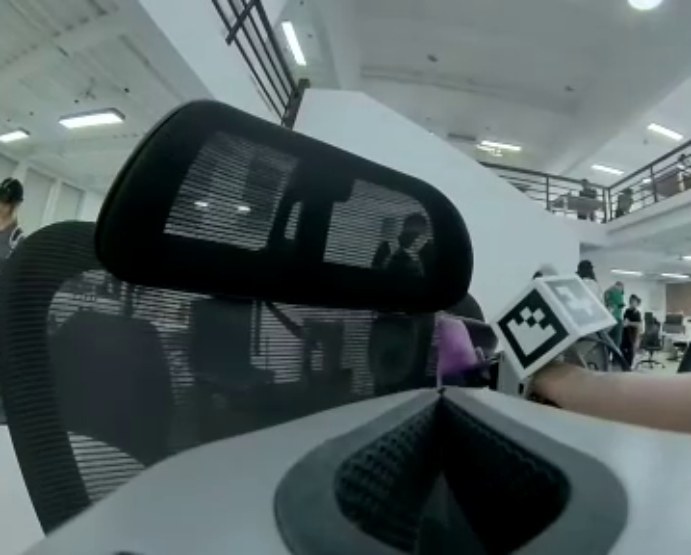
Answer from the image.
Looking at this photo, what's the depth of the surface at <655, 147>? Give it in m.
3.874 metres
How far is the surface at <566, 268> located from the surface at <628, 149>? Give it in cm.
555.5 centimetres
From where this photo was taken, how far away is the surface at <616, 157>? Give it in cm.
485.6 centimetres
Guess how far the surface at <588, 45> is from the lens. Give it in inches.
110.0 inches
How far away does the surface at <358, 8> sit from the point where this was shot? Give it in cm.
392.5 centimetres
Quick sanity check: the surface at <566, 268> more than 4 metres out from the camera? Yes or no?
no
